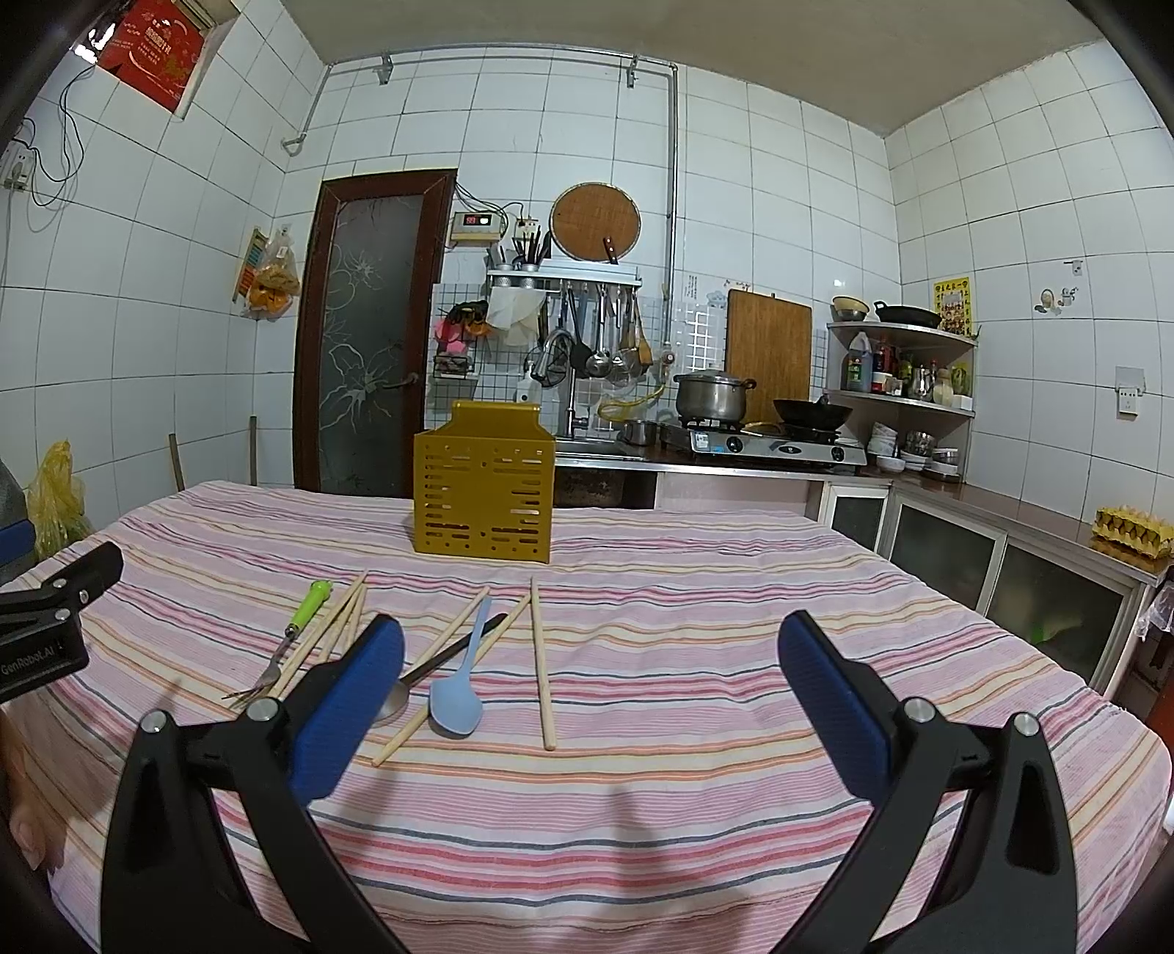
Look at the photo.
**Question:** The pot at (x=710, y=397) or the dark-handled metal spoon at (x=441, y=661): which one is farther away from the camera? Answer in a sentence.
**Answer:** Of the two, the pot at (x=710, y=397) and the dark-handled metal spoon at (x=441, y=661), the farther is the pot.

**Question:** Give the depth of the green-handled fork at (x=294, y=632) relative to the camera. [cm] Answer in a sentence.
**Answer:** The camera sees the green-handled fork at (x=294, y=632) at a depth of 26.9 cm.

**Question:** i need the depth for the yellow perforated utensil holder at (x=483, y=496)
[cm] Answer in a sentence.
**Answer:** In this image, the depth of the yellow perforated utensil holder at (x=483, y=496) is roughly 46.4 cm.

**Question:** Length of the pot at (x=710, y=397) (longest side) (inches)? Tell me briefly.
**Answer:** End to end, the pot at (x=710, y=397) spans about 9.2 in.

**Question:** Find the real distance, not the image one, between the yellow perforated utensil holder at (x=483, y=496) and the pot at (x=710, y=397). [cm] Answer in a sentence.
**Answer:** The distance from the yellow perforated utensil holder at (x=483, y=496) to the pot at (x=710, y=397) is 112.0 cm.

